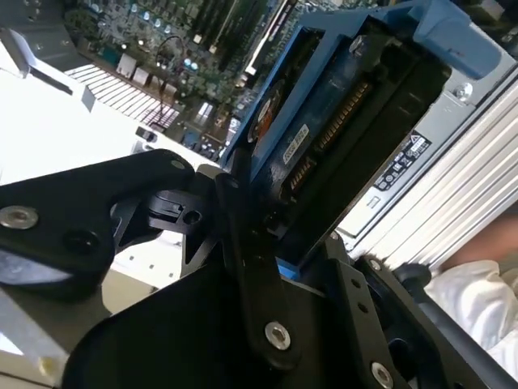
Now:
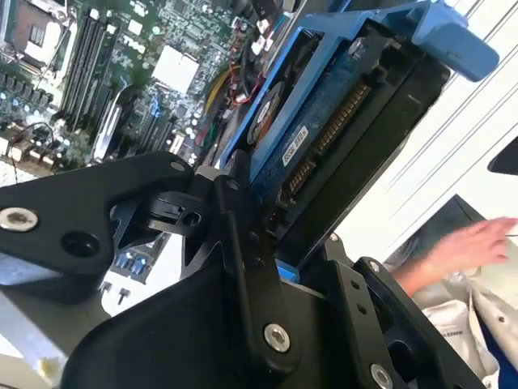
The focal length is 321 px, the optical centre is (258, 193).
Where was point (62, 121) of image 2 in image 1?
[199, 37]
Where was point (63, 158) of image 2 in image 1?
[185, 86]
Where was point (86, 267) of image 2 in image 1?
on the gripper
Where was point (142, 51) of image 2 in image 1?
out of view
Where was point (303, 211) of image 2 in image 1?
moved
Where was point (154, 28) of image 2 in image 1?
out of view
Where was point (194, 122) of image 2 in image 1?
hidden
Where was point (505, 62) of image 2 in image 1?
out of view
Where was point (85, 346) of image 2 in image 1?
on the gripper
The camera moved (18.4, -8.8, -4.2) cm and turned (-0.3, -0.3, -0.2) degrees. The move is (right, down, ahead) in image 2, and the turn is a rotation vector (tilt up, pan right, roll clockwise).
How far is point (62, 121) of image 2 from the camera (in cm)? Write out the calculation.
In image 1: (199, 37)
Lens distortion: small
Corrected for the turn = (199, 37) rotated by (0.3, 0.3, 0.2) degrees = (201, 35)
Disparity in x = 201 - 62 = 139 px
Pixels from centre = 201 - 258 = -57 px
Depth = (focal length * move right - pixels from centre * move ahead) / disparity = (321 * 18.4 - (-57) * (-4.2)) / 139 = (5906.4 - 239.4) / 139 = 5667 / 139 = 40.8 cm
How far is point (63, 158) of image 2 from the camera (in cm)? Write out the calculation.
In image 1: (185, 86)
Lens distortion: small
Corrected for the turn = (185, 86) rotated by (0.3, 0.3, 0.2) degrees = (187, 84)
Disparity in x = 187 - 63 = 124 px
Pixels from centre = 187 - 258 = -71 px
Depth = (focal length * move right - pixels from centre * move ahead) / disparity = (321 * 18.4 - (-71) * (-4.2)) / 124 = (5906.4 - 298.2) / 124 = 5608.2 / 124 = 45.2 cm
